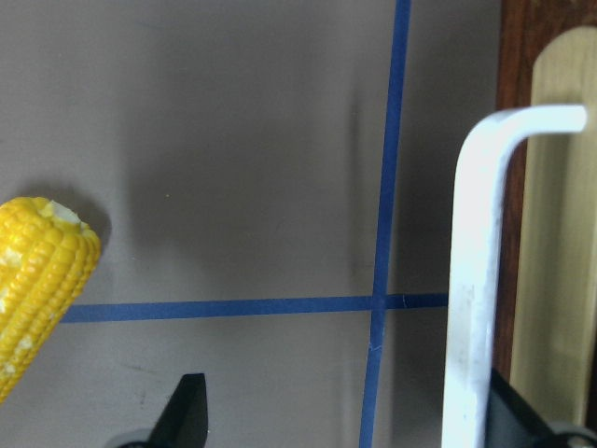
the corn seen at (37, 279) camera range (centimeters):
18.4
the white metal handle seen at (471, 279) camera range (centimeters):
12.0
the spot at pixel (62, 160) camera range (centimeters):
22.2
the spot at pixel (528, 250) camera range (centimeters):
15.4
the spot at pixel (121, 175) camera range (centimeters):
23.1
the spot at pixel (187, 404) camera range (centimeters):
12.4
